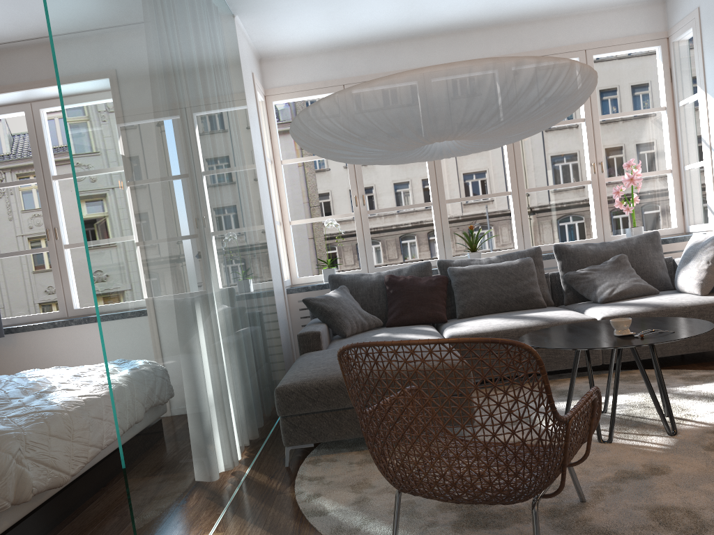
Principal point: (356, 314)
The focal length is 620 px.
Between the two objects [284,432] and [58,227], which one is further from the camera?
[58,227]

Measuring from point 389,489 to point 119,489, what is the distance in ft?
4.61

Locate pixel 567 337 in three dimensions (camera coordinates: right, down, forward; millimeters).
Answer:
(989, 111, 2892)

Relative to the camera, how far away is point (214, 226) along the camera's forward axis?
3.02m

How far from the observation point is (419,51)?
5.26 meters

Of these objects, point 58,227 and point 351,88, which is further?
point 58,227

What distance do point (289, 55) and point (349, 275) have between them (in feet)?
6.64

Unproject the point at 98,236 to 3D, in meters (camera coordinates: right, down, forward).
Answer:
(-0.72, -0.22, 1.72)

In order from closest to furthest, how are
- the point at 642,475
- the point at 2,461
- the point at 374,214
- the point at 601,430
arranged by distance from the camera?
the point at 2,461 < the point at 642,475 < the point at 601,430 < the point at 374,214

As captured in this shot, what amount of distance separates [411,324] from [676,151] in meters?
2.85

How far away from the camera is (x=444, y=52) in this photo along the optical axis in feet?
17.2

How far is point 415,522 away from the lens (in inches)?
86.3

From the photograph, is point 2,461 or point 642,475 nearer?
point 2,461

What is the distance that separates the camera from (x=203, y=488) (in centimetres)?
234

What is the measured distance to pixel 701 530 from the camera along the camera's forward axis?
6.16ft

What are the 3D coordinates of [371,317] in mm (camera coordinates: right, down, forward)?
(106, 26, 4554)

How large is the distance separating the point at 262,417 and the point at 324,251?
58.9m

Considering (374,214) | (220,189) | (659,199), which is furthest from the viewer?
(374,214)

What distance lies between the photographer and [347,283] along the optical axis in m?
4.81

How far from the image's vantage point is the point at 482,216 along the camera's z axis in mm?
57337

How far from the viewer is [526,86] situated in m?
2.42

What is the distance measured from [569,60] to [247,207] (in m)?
2.17

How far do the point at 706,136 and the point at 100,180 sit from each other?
4.72 m
